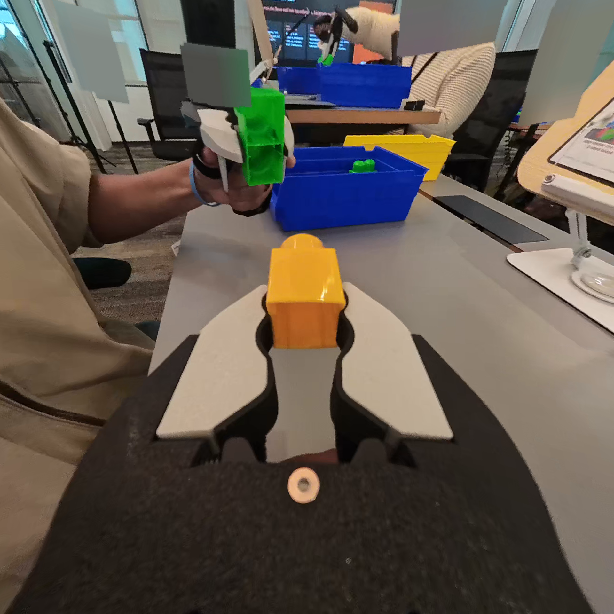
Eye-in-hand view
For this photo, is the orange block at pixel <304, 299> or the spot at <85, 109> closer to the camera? orange block at pixel <304, 299>
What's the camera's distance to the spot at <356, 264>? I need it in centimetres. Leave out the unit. 41.6
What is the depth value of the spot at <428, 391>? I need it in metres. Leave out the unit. 0.072
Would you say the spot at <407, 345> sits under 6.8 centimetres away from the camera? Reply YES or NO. NO.
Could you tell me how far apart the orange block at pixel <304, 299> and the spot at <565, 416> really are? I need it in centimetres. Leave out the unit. 29.2
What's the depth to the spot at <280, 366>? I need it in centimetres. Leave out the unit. 26.7
